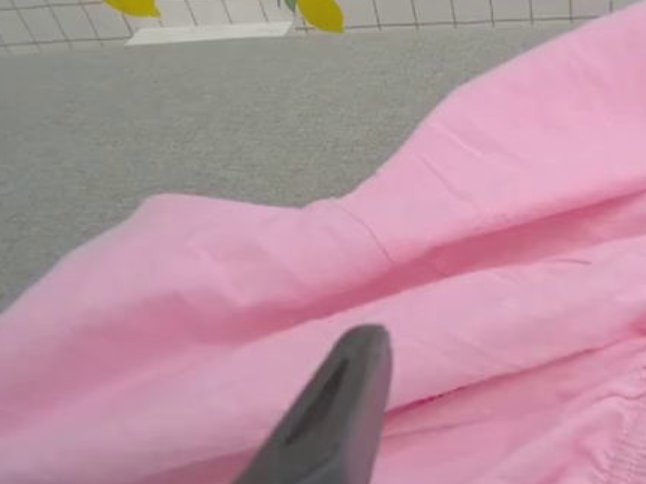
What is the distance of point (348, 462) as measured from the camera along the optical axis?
0.086 metres

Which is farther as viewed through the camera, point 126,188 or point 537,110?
point 126,188

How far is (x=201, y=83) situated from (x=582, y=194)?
9.76 inches

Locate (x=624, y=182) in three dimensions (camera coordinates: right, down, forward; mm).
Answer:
(99, -20, 233)

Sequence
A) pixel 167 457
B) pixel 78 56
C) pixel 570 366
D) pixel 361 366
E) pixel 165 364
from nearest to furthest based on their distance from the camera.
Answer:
pixel 361 366, pixel 570 366, pixel 167 457, pixel 165 364, pixel 78 56

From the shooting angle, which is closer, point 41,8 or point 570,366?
point 570,366

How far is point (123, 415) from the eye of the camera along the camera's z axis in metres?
0.218

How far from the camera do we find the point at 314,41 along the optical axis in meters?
0.442

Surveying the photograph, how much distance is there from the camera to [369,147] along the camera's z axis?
0.332 m

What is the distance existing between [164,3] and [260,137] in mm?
744

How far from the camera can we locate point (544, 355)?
7.45 inches

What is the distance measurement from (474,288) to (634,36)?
117mm

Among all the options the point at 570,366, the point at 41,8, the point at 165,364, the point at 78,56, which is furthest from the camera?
the point at 41,8

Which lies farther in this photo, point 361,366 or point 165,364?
point 165,364

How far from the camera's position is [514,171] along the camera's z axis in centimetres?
24.2

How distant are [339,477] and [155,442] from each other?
0.137 metres

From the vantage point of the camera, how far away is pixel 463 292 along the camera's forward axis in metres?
0.206

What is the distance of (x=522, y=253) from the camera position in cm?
24.0

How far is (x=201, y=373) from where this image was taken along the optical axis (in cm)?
22.3

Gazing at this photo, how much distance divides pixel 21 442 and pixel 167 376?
40mm

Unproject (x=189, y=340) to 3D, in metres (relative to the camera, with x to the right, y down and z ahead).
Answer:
(-0.038, 0.030, 0.234)

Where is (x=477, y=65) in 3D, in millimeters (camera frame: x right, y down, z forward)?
(78, -90, 375)

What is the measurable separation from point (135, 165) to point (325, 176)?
93 mm
